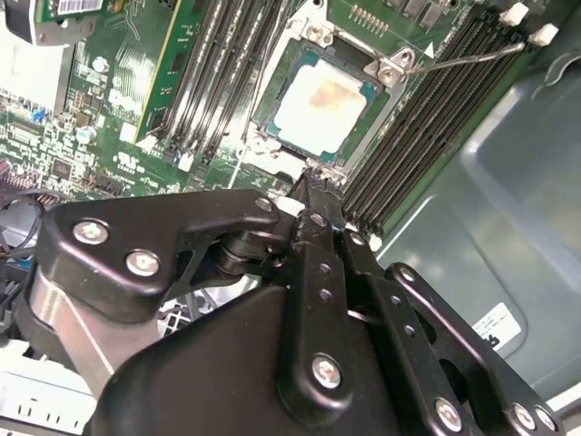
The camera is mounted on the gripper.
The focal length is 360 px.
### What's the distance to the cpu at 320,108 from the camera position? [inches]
Approx. 8 in.

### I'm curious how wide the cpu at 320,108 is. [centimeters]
Approx. 4 cm.

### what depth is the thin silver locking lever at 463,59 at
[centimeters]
Approx. 19 cm.

